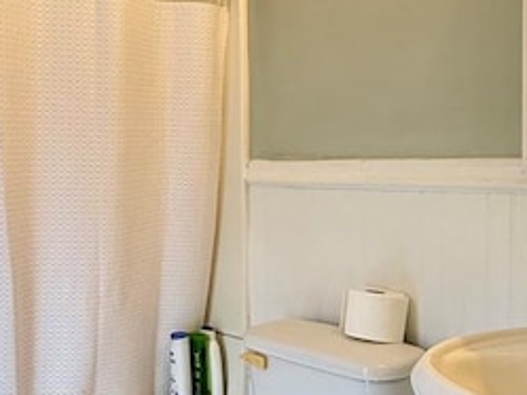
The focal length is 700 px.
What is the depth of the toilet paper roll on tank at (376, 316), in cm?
143.2
